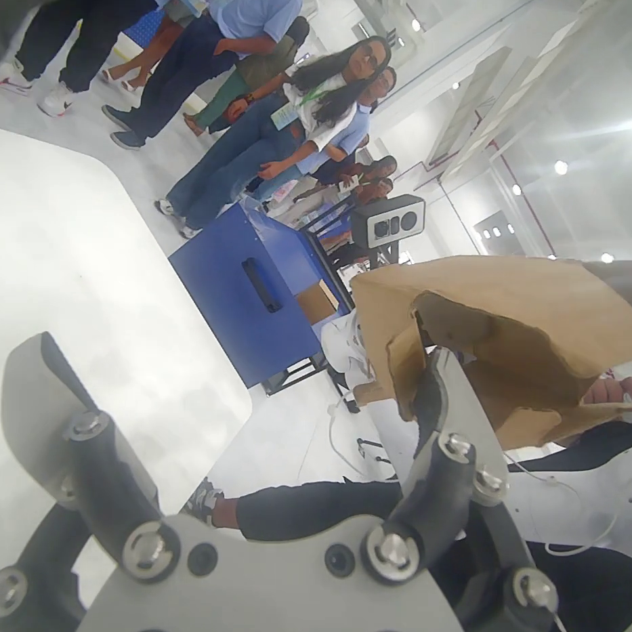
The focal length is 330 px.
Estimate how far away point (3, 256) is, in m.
0.371
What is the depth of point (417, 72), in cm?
443.7
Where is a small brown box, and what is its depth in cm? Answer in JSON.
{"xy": [318, 304], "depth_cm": 79.3}
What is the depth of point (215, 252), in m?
0.792
